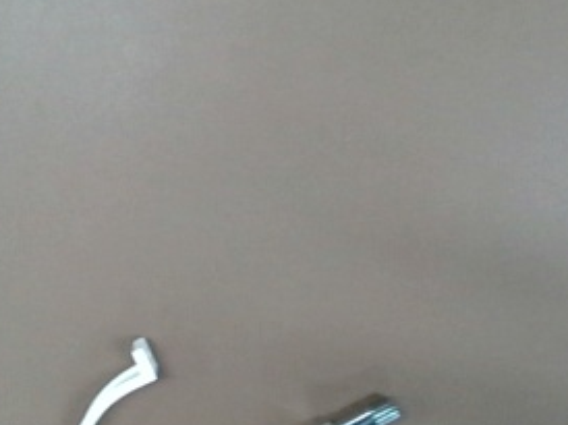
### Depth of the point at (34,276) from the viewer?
0.567 m

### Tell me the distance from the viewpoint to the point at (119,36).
0.551 m

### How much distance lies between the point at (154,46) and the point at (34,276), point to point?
0.184 m

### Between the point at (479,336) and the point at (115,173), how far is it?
0.286 m

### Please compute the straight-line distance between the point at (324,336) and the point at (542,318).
0.157 m

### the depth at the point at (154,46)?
0.553 m

